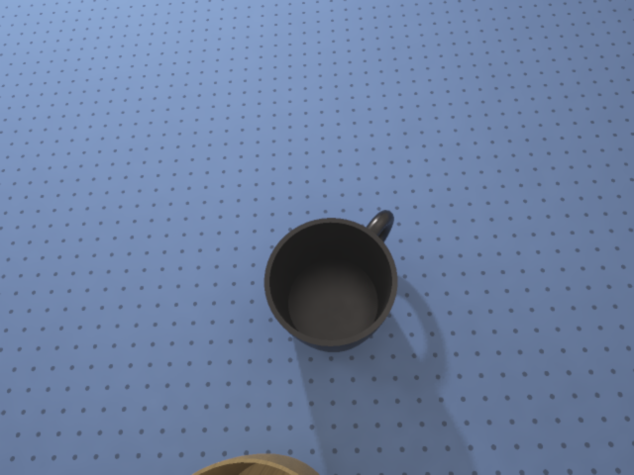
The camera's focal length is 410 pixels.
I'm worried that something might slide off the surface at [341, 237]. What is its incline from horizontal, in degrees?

Roughly 87°

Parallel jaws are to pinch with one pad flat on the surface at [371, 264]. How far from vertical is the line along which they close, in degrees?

Roughly 85°

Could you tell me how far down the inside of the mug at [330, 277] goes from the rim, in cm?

Roughly 5.6 centimeters

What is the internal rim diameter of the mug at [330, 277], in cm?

Roughly 7.1 centimeters

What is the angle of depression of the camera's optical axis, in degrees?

Roughly 67°

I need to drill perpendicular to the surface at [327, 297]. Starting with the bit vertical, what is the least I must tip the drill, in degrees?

Roughly 0°

